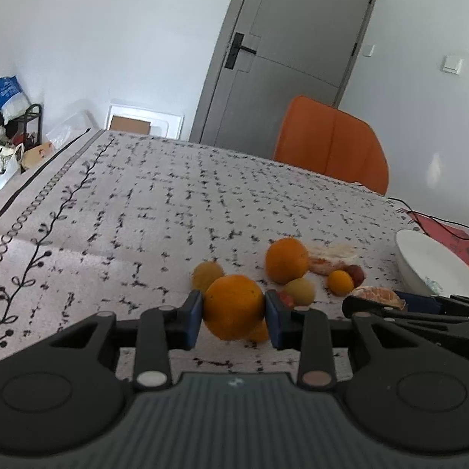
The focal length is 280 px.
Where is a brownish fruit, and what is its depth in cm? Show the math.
Pixel: (207, 273)
Edges: (192, 287), (217, 263)
Apparent size = √((217 - 192)² + (287 - 263)²) = 35 px
Physical size ≈ 2.6 cm
Depth = focal length · physical size / apparent size = 280 · 2.6 / 35 = 20.8 cm
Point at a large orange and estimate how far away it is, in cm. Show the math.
Pixel: (234, 307)
Edges: (233, 275), (233, 340)
Apparent size = 340 - 275 = 65 px
Physical size ≈ 3.3 cm
Depth = focal length · physical size / apparent size = 280 · 3.3 / 65 = 14.2 cm
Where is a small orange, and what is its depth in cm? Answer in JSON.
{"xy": [340, 281], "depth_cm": 25.1}
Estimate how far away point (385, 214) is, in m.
0.507
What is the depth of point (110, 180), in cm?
31.0
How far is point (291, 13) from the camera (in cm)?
129.3
